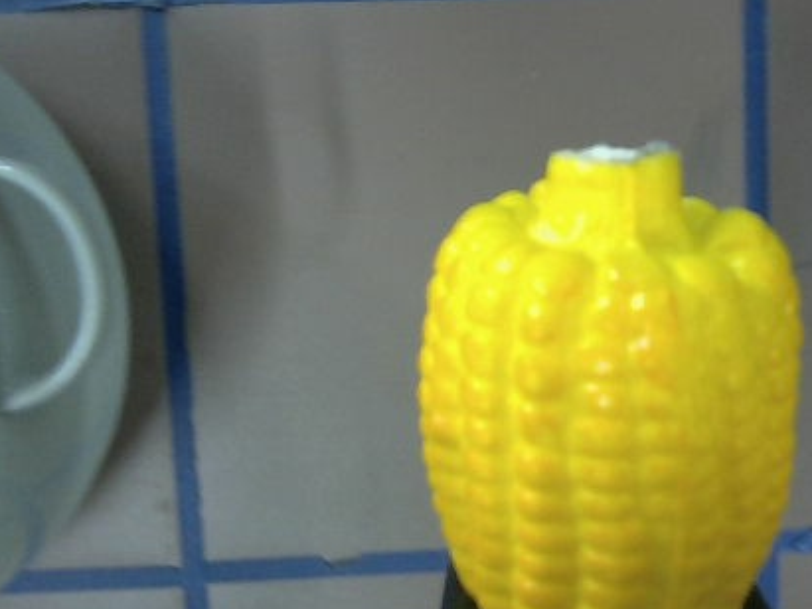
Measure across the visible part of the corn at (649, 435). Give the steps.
Physical size ≈ 4.5 cm
Edges: (423, 435), (793, 435)
Apparent size = 793 - 423 = 370 px
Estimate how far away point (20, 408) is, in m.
0.26
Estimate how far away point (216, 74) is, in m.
0.36
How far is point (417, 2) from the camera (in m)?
0.36
